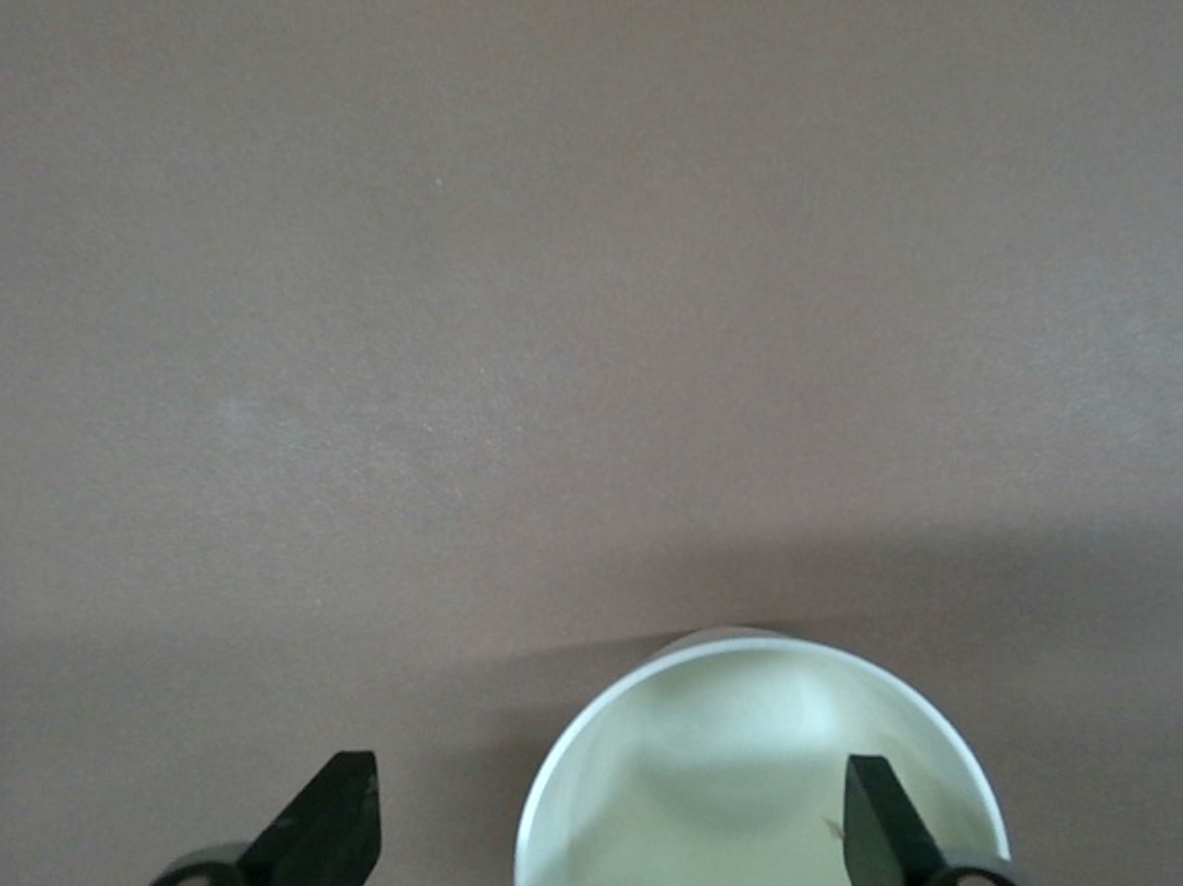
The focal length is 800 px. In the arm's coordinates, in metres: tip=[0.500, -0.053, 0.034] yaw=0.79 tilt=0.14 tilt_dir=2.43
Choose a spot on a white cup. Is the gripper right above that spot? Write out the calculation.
White cup: at (680, 854)
Where the gripper would land: (619, 765)
Error right in the image ≈ 0.014 m
Error up in the image ≈ -0.023 m
Image right, in the arm's axes = (cos(yaw), sin(yaw)) = (cos(0.79), sin(0.79)) = (0.704, 0.710)
Image up, in the arm's axes = (-sin(yaw), cos(yaw)) = (-0.710, 0.704)
Move = error right × image right + error up × image up = 0.014 × (0.704, 0.710) + (-0.023) × (-0.710, 0.704) = (0.026, -0.006) m
New position = tip + move = (0.500, -0.053) + (0.026, -0.006) = (0.526, -0.059) m
Length of the move = √(0.026² + (-0.006)²) = 0.027 m
Lined up (within 0.02 m)? 0.027 ≥ 0.02, so no
